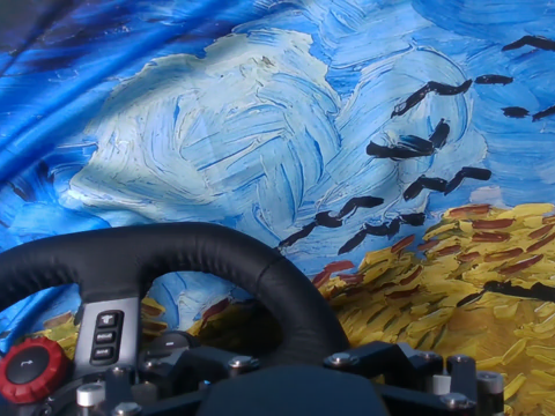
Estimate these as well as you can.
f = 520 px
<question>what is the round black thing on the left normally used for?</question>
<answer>it's for steering, like in a car or a driving game.</answer>
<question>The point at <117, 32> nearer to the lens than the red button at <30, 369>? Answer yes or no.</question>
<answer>No</answer>
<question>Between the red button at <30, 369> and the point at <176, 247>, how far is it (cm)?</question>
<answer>The distance is about 10.0 cm.</answer>
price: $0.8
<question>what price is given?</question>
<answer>$0.8</answer>
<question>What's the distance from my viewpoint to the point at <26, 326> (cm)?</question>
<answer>The point at <26, 326> sits about 42.2 cm away.</answer>
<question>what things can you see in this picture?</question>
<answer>a black steering wheel with some buttons and a red dial, a painted-looking backdrop, and part of a dark gripper at the bottom.</answer>
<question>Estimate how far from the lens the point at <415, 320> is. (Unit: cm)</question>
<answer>41.7 cm, roughly.</answer>
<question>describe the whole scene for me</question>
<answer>a black steering wheel sits at the lower left, in front of a backdrop that looks like a thickly brushed painting. the backdrop shows a swirly blue sky, dark bird-like strokes and a yellow field. dark mechanical parts with bolts, probably the gripper, stick up along the bottom edge.</answer>
